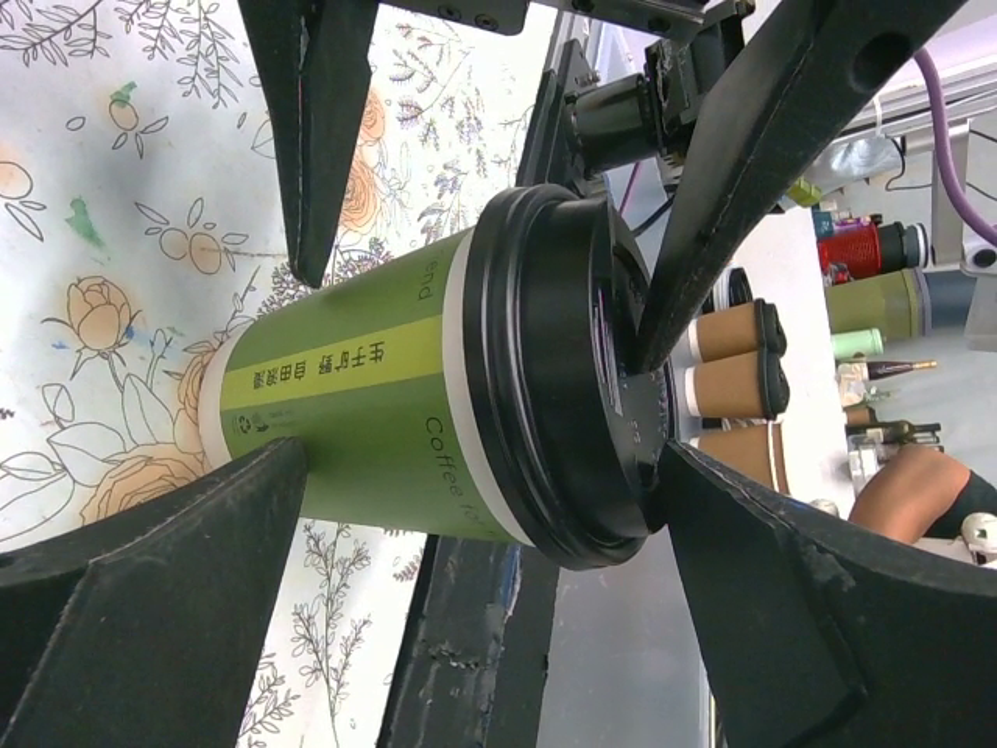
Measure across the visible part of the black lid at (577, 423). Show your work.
Real size ≈ 8.4 cm
Edges: (528, 189), (607, 564)
Size in the image = √((607 − 528)² + (564 − 189)²) = 383 px
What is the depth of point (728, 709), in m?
0.106
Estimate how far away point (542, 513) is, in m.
0.120
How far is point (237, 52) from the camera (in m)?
0.205
